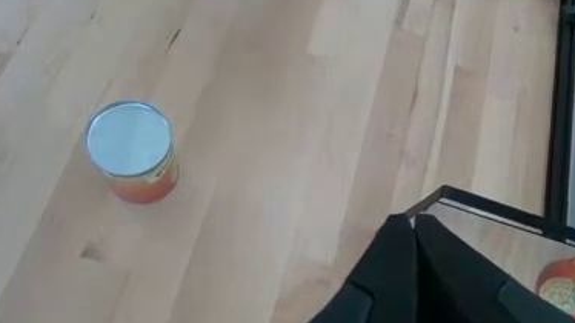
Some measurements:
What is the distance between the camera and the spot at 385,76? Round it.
61 cm
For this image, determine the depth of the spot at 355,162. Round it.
57 cm
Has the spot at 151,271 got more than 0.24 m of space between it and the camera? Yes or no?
Yes
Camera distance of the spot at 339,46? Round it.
61 cm
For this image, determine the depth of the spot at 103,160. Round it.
44 cm
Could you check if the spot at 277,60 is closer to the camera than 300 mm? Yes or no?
No
